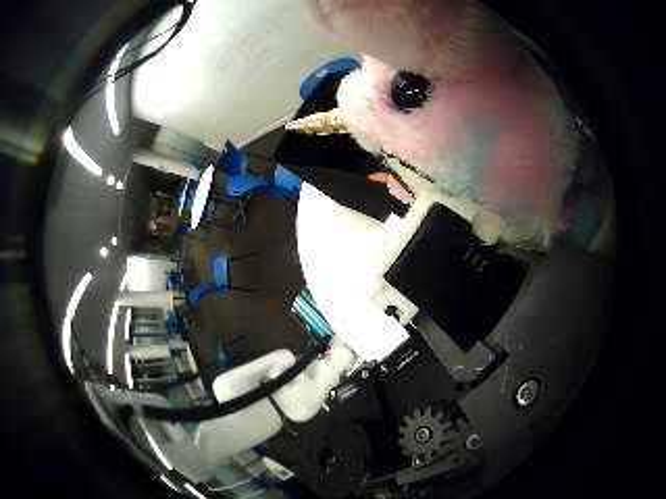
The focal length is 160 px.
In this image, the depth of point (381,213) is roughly 33 centimetres.
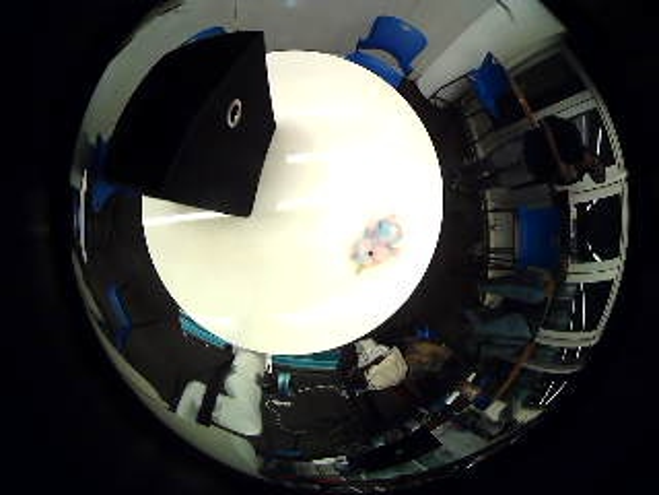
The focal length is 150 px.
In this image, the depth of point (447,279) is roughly 139 centimetres.
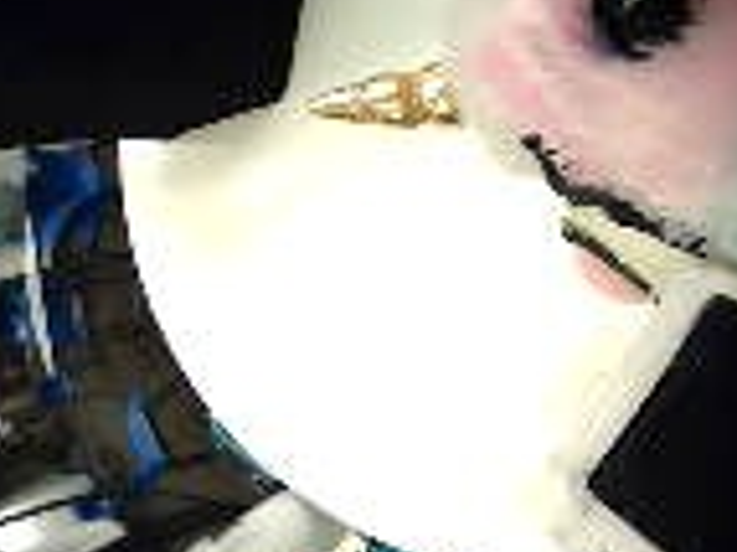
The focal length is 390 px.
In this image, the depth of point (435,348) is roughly 26 centimetres.
